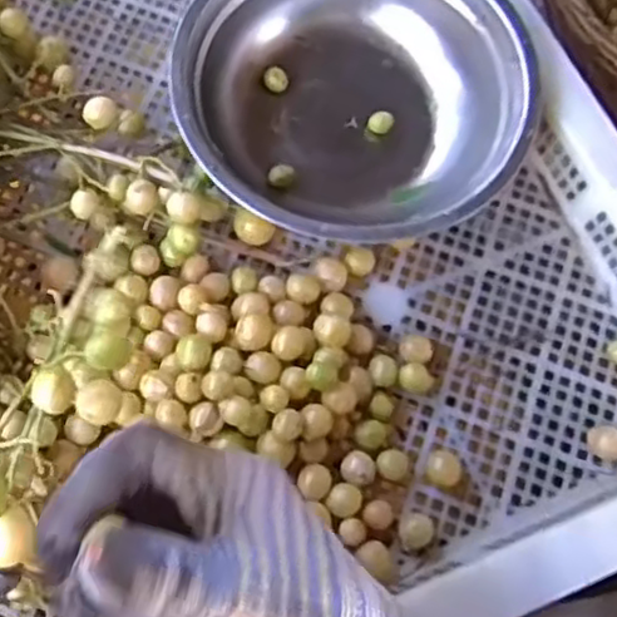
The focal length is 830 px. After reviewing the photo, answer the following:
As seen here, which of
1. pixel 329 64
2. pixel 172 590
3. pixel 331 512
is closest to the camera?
pixel 172 590

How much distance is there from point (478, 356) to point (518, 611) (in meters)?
0.126

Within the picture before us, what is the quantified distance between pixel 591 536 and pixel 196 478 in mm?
181

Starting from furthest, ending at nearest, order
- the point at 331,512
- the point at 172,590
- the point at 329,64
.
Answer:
the point at 329,64 → the point at 331,512 → the point at 172,590

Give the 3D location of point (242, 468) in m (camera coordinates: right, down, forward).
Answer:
(-0.024, 0.057, 0.302)

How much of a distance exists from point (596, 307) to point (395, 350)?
0.113 meters

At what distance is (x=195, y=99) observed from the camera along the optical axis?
42.4 cm

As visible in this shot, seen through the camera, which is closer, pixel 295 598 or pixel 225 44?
pixel 295 598

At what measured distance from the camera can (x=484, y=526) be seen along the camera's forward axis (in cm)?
41.0

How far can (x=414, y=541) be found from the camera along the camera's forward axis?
1.294 ft

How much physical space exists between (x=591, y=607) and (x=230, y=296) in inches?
10.89

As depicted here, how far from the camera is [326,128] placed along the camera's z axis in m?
0.470

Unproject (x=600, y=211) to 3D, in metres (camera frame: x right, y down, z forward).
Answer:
(0.147, -0.051, 0.444)

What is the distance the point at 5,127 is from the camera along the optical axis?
0.403 meters

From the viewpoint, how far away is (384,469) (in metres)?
0.402

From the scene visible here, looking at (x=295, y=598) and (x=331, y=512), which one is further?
(x=331, y=512)

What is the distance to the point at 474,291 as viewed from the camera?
448 millimetres

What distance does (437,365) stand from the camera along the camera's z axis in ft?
1.425

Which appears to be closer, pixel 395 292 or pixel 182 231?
pixel 182 231

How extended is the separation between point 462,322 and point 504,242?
5.3cm

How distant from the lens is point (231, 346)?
403 millimetres

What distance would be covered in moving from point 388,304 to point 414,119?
0.111m

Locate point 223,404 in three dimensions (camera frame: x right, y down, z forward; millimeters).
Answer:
(-39, 44, 383)
